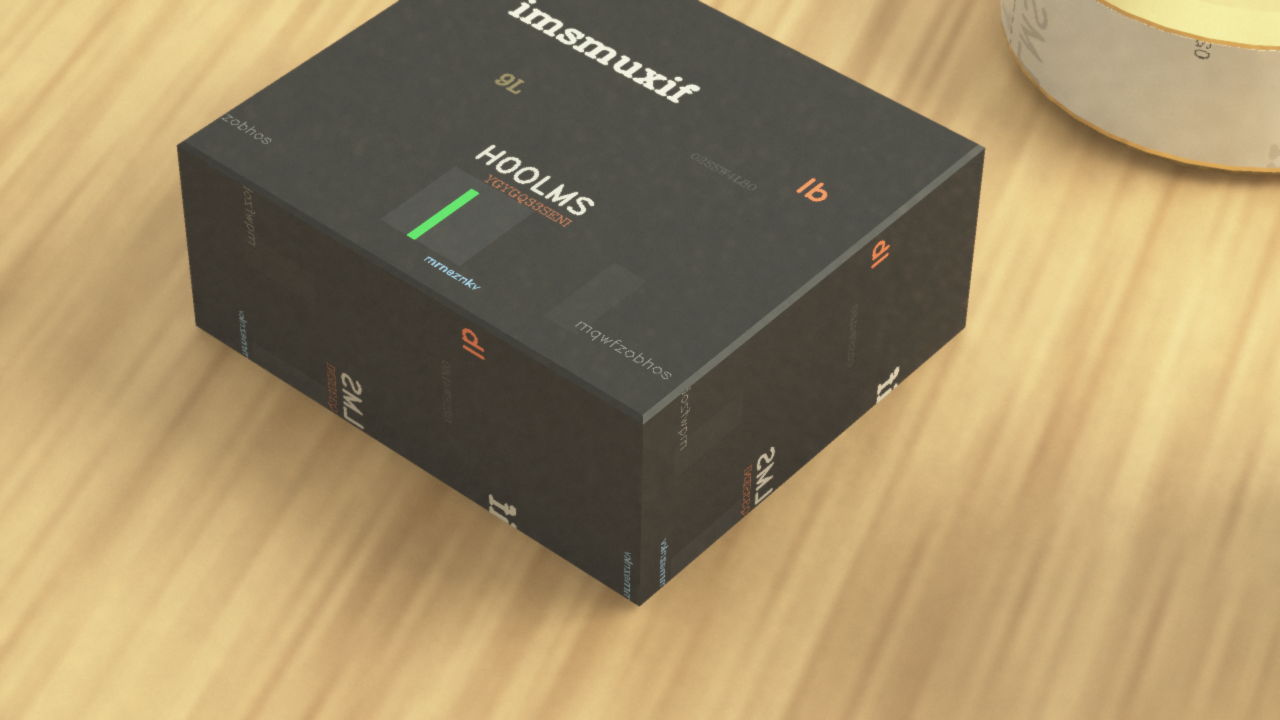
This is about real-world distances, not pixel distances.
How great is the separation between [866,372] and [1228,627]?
0.07 metres

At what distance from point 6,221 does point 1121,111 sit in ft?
0.63

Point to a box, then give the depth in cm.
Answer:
(583,258), 48.7 cm

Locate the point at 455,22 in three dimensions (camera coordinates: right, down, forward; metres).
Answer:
(-0.030, -0.055, 0.529)

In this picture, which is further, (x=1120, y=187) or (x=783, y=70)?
(x=1120, y=187)

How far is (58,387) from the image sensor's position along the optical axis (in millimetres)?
522

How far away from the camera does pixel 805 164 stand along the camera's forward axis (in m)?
0.50

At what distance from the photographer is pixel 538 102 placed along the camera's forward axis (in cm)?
51.4

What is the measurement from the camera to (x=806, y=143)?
1.666 ft

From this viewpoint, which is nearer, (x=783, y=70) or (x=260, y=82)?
(x=783, y=70)

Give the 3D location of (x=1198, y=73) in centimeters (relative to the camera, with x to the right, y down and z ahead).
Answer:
(9.4, -4.8, 54.9)

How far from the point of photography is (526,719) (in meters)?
0.47

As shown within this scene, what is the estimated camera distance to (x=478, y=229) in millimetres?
492

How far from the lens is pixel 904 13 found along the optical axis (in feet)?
1.97

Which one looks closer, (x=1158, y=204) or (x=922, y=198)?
(x=922, y=198)

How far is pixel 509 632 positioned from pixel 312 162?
80 mm

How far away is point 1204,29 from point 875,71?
67 mm

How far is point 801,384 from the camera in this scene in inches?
19.54
